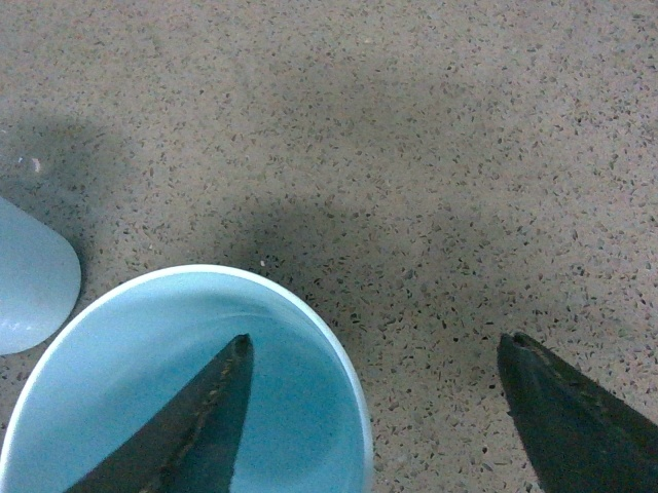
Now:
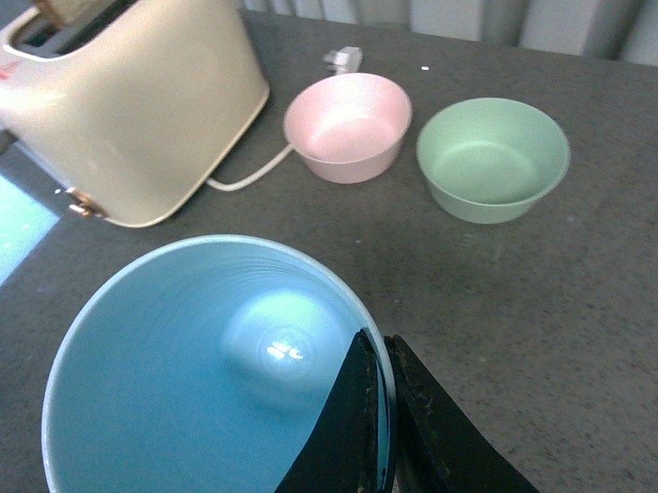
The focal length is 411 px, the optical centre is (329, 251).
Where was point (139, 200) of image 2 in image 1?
out of view
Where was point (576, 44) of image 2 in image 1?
out of view
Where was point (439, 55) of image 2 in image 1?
out of view
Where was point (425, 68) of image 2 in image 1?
out of view
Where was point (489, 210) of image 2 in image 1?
out of view
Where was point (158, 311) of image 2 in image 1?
moved
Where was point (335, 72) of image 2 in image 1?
out of view
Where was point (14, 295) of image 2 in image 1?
out of view
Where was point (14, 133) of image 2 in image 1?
out of view
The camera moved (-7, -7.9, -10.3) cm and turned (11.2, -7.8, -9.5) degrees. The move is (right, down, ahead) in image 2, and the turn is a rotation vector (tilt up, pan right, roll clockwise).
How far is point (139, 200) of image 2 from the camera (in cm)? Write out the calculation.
Match in image 1: out of view, so can't triangulate
Depth ≈ 37.1 cm
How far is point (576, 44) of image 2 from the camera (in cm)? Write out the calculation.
Match in image 1: out of view, so can't triangulate
Depth ≈ 43.5 cm
